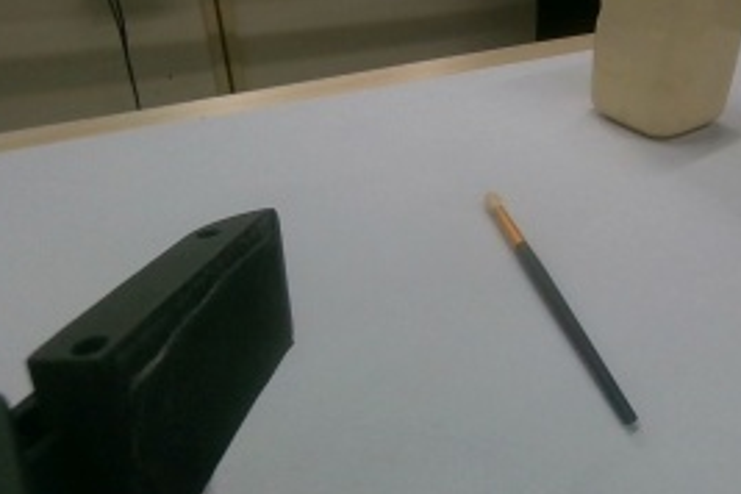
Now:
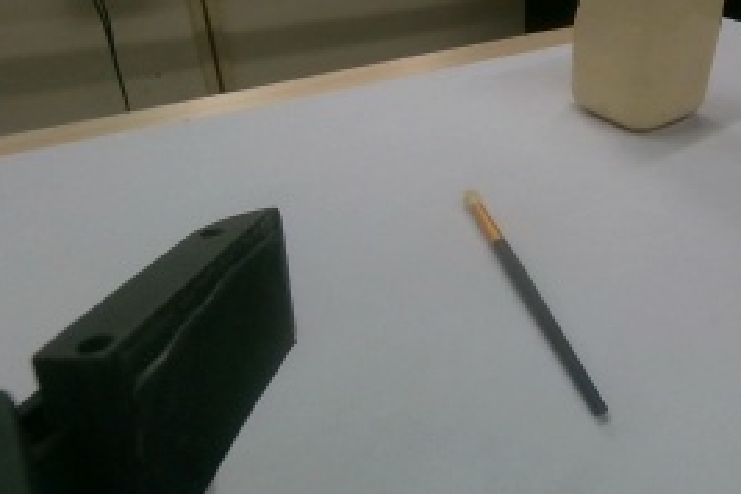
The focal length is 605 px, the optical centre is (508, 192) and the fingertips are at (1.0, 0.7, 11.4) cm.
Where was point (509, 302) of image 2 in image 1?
[532, 306]
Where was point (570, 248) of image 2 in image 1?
[593, 253]
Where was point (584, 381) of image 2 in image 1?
[611, 387]
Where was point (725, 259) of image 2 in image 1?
out of view
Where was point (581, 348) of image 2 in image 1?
[607, 354]
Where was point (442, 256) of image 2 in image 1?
[462, 259]
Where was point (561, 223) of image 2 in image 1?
[584, 228]
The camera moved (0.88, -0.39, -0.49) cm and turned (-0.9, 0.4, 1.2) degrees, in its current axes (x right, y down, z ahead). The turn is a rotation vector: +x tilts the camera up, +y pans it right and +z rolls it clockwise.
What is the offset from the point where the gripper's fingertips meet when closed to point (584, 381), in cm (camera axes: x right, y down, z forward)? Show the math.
In image 1: (611, 387)
Lens distortion: small
With the camera's turn undone = (611, 387) rotated by (0.9, -0.4, -1.2) degrees = (610, 374)
Parallax in x = 610 - 584 = 26 px
Pixels from centre = 610 - 508 = 102 px
Depth = (focal length × move right - pixels from centre × move ahead) / parallax = (605 × 0.88 - 102 × (-0.49)) / 26 = (532.4 - (-49.98)) / 26 = 582.38 / 26 = 22.4 cm
Right of the camera = (x - centre x) × depth / focal length = (584 - 508) × 22.4 / 605 = 2.8 cm
Down from the camera = (y - centre y) × depth / focal length = (381 - 192) × 22.4 / 605 = 7.0 cm
Offset = (right, down, depth) - fingertips = (2.8, 7.0, 22.4) - (1.0, 0.7, 11.4) = (1.8, 6.3, 11.0) cm
Between the fingers? no
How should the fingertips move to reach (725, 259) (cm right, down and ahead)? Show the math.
In image 1: out of view, so can't triangulate
Depth ≈ 30.3 cm
Right of the camera = (x - centre x) × depth / focal length = (725 - 508) × 30.3 / 605 = 10.9 cm
Down from the camera = (y - centre y) × depth / focal length = (259 - 192) × 30.3 / 605 = 3.4 cm
Offset = (right, down, depth) - fingertips = (10.9, 3.4, 30.3) - (1.0, 0.7, 11.4) = (9.9, 2.7, 18.9) cm
Between the fingers? no
